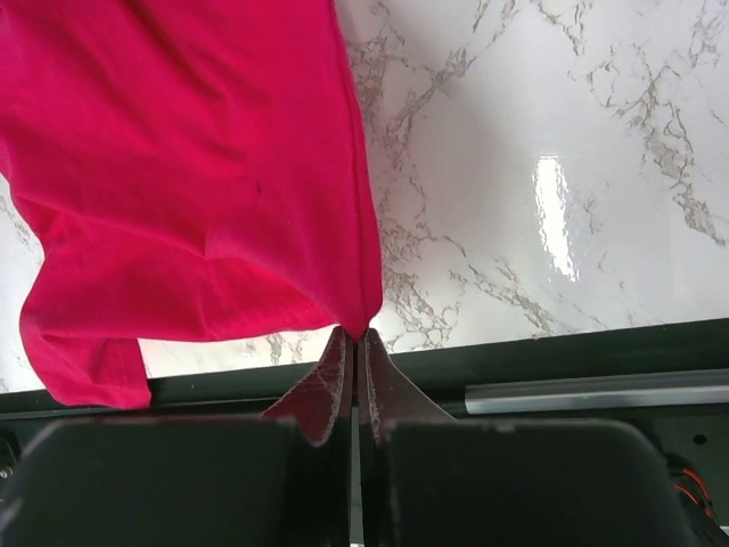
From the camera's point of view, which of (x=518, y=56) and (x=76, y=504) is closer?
(x=76, y=504)

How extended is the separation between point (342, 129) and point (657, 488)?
0.220 metres

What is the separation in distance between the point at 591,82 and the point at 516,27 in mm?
47

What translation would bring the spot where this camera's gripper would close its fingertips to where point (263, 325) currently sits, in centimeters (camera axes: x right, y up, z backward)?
(-6.2, -1.2, -13.8)

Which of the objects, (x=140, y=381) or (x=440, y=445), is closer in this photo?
(x=440, y=445)

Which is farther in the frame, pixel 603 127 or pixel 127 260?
pixel 127 260

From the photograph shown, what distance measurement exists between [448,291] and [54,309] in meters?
0.272

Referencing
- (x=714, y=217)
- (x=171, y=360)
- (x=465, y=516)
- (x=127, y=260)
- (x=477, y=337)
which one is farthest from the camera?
(x=171, y=360)

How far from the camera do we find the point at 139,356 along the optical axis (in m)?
0.357

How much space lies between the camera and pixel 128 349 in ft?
1.141

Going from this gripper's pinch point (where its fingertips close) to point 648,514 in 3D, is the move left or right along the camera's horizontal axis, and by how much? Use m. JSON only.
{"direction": "right", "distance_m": 0.021}

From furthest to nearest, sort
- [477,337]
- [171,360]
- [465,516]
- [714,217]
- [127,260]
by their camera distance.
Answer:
[171,360] > [127,260] > [477,337] > [714,217] > [465,516]

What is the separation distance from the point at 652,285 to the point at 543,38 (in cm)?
14.2

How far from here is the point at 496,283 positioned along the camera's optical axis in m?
0.262

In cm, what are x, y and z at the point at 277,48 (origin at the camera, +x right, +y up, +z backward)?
(-4.7, 12.6, -24.7)

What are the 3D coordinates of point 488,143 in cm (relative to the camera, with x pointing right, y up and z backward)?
(6.9, 7.2, -24.3)

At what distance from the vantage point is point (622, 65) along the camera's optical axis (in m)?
0.216

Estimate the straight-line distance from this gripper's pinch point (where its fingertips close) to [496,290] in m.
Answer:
0.140

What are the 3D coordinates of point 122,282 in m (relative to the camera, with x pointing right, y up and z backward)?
(-0.169, -0.005, -0.311)

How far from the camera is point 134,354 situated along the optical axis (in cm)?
35.3

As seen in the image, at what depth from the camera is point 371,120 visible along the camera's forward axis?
0.846 feet

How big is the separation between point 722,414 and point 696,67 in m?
0.178

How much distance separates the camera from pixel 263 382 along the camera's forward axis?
0.330 m

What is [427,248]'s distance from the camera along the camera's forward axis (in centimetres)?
26.8

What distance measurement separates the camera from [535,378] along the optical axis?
27.5cm

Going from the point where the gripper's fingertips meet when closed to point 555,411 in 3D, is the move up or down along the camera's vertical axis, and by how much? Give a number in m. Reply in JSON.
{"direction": "down", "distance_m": 0.061}

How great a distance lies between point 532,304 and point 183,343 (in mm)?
254
